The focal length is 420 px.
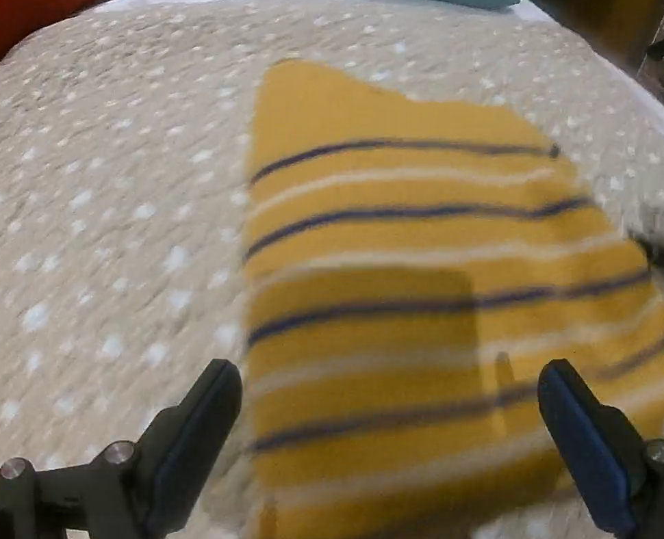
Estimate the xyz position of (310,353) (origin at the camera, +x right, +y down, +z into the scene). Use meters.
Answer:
(-0.008, 0.030, 0.149)

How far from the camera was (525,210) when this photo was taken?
183 mm

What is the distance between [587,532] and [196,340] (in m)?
0.212

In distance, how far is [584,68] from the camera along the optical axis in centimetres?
44.4

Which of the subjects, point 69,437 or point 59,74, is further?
point 59,74

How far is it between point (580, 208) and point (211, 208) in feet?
0.689

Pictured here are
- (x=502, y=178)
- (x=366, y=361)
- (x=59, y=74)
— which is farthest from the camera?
(x=59, y=74)

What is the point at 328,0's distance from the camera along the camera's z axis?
18.05 inches

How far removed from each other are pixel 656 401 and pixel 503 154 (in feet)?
0.474

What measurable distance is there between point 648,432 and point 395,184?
0.550ft

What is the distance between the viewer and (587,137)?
0.339 metres

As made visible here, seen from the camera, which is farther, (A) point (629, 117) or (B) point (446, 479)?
(A) point (629, 117)

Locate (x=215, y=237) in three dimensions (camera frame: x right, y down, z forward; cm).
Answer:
(-6.9, -1.8, 24.1)

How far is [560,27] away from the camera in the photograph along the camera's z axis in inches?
20.16

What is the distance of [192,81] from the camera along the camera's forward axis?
1.152ft

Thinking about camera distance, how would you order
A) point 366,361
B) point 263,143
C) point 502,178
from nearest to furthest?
point 366,361 < point 502,178 < point 263,143

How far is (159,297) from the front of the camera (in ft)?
0.701

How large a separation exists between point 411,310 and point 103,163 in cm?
25.7

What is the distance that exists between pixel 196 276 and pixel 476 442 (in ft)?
0.538

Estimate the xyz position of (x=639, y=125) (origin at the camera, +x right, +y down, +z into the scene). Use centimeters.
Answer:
(34.7, -16.4, 36.6)

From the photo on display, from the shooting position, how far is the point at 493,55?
0.426 metres

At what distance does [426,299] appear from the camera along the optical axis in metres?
0.156

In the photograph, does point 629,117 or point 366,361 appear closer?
point 366,361
